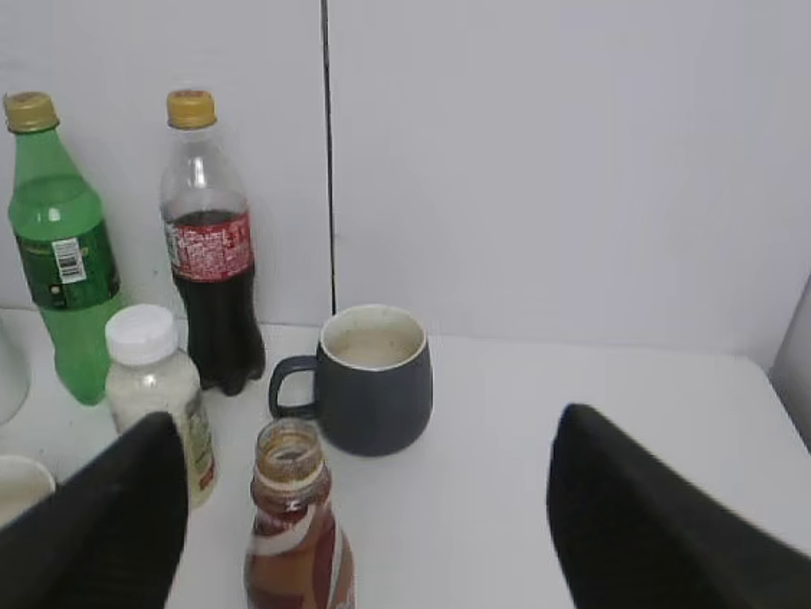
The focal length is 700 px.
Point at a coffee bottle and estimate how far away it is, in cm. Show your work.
Pixel: (296, 576)
Edge pixels: (246, 554), (350, 549)
Size in pixels = √((350 − 246)² + (554 − 549)²) = 104 px
Actual size ≈ 5.0 cm
Depth = focal length × actual size ÷ size in pixels = 700 × 5.0 ÷ 104 = 33.7 cm
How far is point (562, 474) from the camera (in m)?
0.11
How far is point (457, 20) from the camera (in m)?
0.47
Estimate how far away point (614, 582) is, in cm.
9.4
